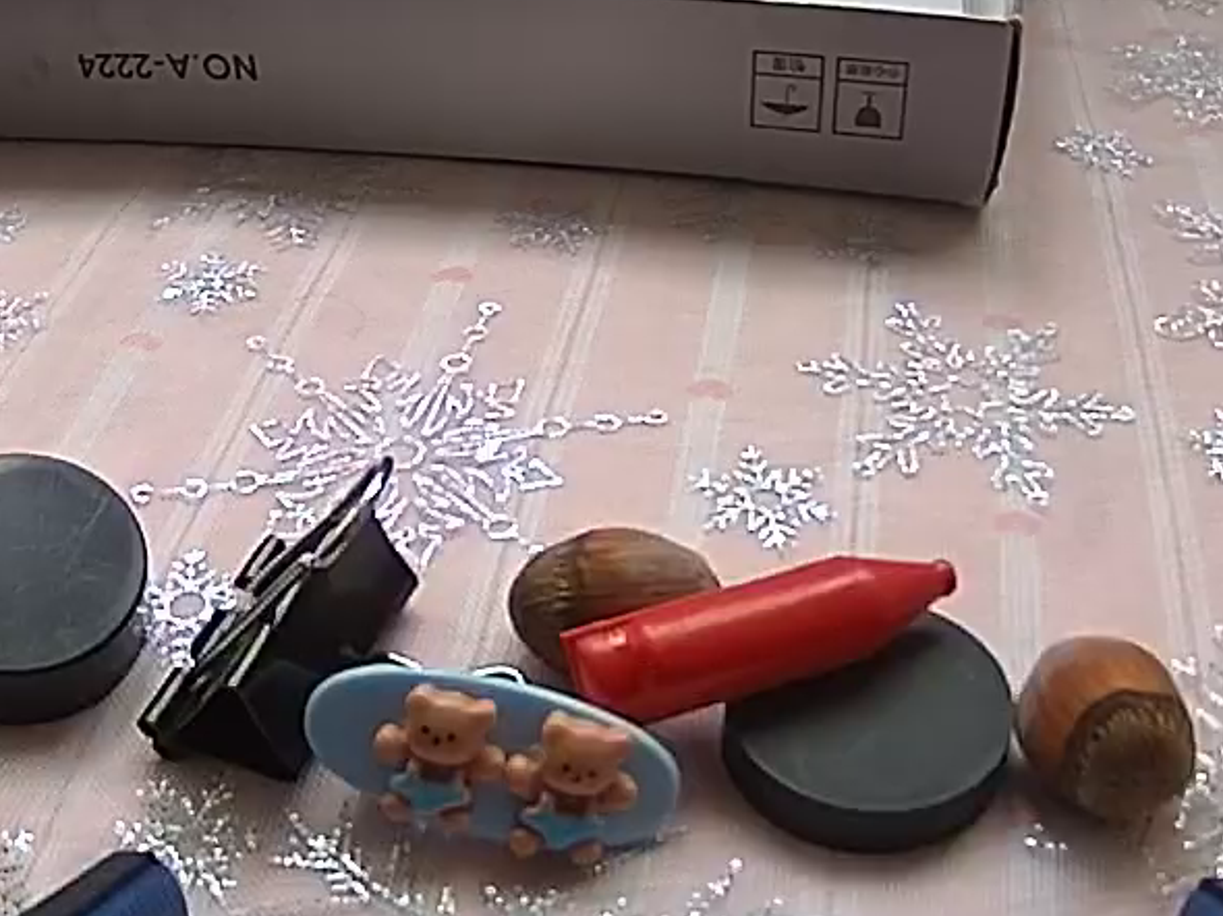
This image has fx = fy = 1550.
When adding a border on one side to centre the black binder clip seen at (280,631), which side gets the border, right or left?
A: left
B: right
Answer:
A
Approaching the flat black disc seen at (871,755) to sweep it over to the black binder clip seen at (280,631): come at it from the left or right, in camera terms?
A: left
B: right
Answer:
B
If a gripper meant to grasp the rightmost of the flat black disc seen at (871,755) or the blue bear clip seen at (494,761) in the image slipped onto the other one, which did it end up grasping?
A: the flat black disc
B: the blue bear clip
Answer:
B
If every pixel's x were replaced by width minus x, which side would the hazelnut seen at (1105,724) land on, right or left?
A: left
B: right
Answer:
A
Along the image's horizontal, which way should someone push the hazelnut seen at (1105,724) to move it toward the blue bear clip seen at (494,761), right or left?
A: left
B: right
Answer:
A
